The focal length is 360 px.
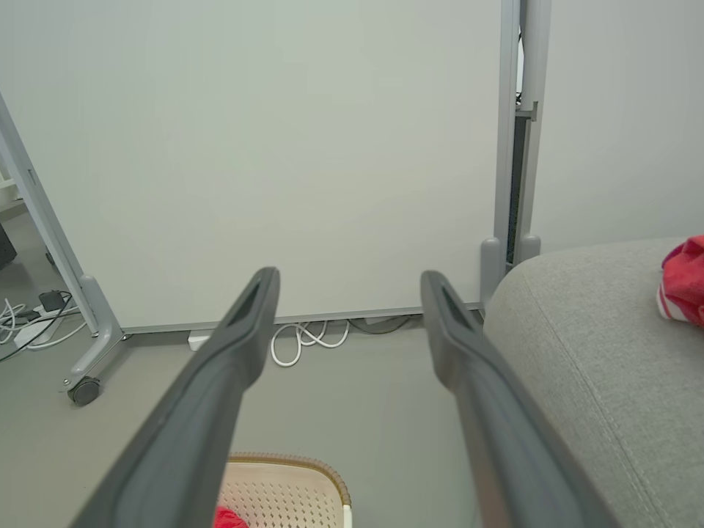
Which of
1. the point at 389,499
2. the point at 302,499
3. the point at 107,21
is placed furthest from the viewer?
the point at 107,21

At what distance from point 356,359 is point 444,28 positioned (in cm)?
68.5

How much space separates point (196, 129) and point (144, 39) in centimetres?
17.2

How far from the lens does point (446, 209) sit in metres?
0.738

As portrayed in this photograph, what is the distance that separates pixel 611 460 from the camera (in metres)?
0.239

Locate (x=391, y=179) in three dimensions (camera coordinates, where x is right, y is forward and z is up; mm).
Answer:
(78, 716, 169)

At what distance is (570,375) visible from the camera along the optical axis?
306mm

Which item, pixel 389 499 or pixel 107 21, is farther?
pixel 107 21

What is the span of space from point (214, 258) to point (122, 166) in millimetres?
266

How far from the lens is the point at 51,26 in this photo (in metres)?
0.627

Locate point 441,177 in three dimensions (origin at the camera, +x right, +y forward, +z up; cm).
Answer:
(17.5, 70.8, 17.0)

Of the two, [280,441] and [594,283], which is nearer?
[594,283]

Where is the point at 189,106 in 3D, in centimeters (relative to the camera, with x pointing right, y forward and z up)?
(-31.2, 67.8, 30.1)

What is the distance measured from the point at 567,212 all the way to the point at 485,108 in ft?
0.911

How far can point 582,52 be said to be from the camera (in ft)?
1.922

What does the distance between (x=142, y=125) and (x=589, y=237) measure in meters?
0.942

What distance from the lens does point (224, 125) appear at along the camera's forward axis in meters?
0.691

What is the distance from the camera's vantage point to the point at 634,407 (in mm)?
251

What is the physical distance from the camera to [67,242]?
2.773ft

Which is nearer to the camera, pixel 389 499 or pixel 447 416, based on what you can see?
pixel 389 499

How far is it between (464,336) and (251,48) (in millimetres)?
707

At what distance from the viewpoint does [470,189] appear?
71.5 cm

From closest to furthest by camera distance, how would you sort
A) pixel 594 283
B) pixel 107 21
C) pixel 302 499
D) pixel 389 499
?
pixel 594 283, pixel 302 499, pixel 389 499, pixel 107 21
